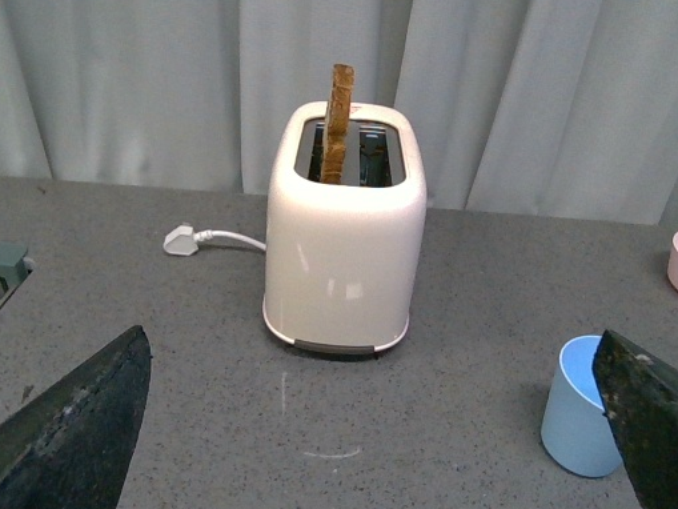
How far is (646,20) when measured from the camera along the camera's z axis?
0.587 m

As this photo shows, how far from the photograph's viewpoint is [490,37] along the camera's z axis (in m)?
0.616

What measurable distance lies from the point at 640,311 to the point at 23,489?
632 millimetres

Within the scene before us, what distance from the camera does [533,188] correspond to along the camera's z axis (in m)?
0.706

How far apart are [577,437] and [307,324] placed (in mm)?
222

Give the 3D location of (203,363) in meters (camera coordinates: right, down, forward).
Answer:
(-0.120, 0.096, 0.466)

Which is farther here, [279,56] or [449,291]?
[279,56]

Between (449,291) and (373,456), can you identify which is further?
(449,291)

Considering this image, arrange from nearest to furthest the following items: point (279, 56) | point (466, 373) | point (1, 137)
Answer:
point (466, 373)
point (279, 56)
point (1, 137)

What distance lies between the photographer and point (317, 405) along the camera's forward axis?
1.442 feet

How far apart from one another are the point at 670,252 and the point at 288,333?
518 millimetres

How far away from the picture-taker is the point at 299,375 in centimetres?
46.5

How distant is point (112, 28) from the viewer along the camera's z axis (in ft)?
2.034

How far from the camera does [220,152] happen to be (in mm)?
707

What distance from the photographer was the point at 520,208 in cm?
72.6

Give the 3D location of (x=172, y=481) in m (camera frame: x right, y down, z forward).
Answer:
(-0.118, 0.161, 0.371)

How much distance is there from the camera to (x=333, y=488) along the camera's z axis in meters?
0.379

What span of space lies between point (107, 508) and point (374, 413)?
1.216 feet

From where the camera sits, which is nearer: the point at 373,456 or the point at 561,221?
the point at 373,456

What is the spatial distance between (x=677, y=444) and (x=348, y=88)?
0.359 meters

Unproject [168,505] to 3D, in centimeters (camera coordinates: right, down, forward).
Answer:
(-11.6, 17.1, 35.7)

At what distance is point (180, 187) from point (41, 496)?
27.86 inches

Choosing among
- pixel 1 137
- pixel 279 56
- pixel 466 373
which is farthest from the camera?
pixel 1 137
